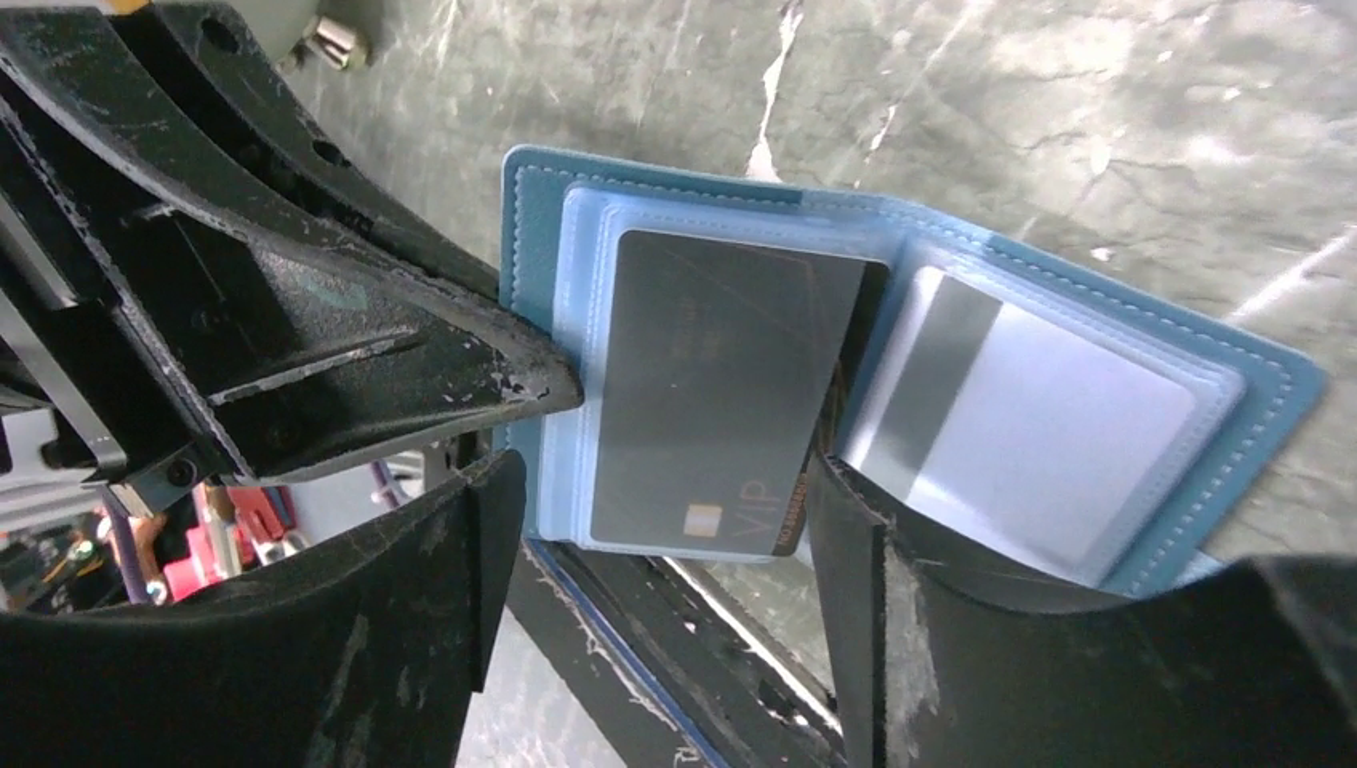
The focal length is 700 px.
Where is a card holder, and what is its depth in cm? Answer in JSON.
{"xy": [1208, 392], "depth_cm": 11.7}
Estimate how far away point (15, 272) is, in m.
0.132
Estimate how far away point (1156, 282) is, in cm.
12.9
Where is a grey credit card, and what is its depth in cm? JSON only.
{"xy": [732, 311], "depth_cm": 14.1}
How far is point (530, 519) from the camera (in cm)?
17.4
